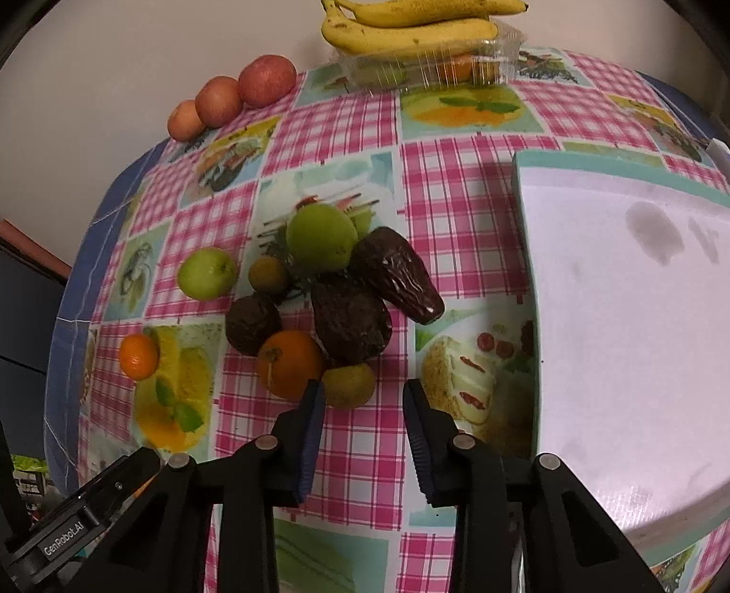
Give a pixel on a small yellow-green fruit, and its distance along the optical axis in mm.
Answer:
(349, 384), 131 mm

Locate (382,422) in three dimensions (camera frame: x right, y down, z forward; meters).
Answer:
(0.009, 0.064, 0.137)

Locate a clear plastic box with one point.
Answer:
(429, 64)

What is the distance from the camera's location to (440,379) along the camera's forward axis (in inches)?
5.43

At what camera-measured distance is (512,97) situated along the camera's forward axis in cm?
19.5

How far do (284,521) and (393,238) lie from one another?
168 mm

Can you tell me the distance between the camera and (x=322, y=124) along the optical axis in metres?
0.241

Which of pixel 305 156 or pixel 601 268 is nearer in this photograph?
pixel 601 268

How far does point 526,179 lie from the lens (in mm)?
151

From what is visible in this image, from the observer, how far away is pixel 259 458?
0.066m

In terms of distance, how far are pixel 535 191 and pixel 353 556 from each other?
239 millimetres

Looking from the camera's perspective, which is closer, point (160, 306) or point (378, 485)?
point (378, 485)

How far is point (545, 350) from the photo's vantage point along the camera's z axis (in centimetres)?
12.3

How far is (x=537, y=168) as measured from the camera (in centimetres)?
14.2

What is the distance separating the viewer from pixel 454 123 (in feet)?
0.631

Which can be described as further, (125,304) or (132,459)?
(125,304)

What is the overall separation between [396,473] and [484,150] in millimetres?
210

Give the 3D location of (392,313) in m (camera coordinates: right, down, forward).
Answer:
(0.015, 0.009, 0.158)

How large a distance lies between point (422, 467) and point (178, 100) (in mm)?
602
